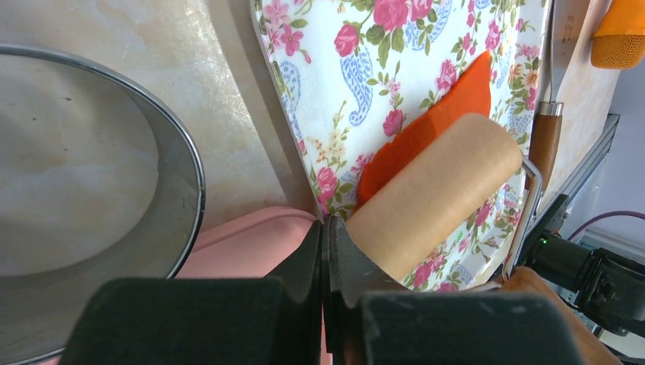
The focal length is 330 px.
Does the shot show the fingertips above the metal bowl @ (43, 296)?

Yes

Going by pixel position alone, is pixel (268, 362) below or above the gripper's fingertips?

Below

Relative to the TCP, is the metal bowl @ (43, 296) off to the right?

No

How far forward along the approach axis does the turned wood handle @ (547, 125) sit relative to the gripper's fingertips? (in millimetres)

163 millimetres

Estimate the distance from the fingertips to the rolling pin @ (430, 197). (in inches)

2.0 inches

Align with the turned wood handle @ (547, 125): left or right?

Right

